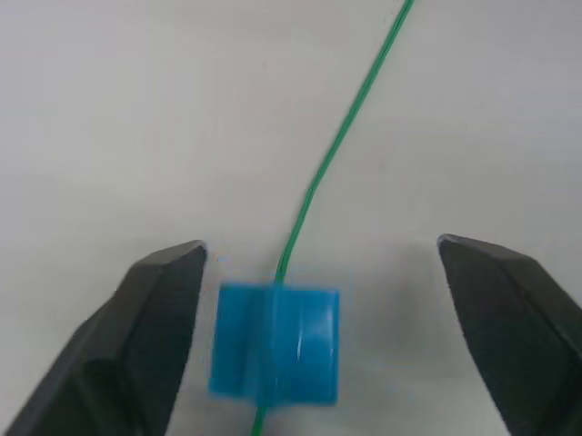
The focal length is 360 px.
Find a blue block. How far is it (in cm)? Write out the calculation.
Pixel: (275, 341)
Edge pixels: (214, 344), (338, 346)
Span in pixels = sqrt((338 - 214)^2 + (346 - 344)^2) = 124 px
True span ≈ 3.2 cm
Depth = focal length * true span / span in pixels = 360 * 3.2 / 124 = 9.3 cm
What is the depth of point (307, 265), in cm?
11.4
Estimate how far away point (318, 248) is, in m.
0.116
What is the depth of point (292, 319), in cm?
8.9
